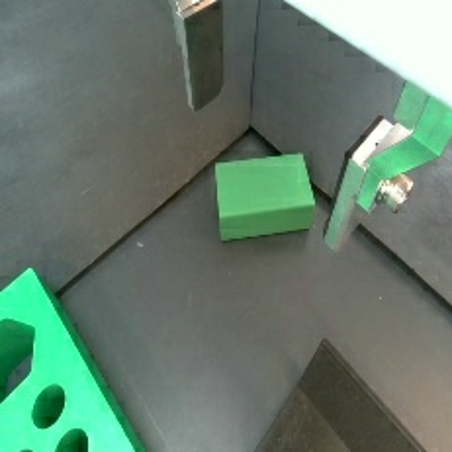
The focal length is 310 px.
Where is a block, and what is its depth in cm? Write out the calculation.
Pixel: (263, 196)
Edges: (218, 202), (311, 191)
Span in pixels = sqrt((311 - 218)^2 + (202 - 191)^2) = 94 px
True span: about 9.9 cm
Depth = focal length * true span / span in pixels = 310 * 9.9 / 94 = 32.6 cm
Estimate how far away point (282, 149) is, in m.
0.386
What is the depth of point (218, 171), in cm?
33.6
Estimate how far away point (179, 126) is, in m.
0.358
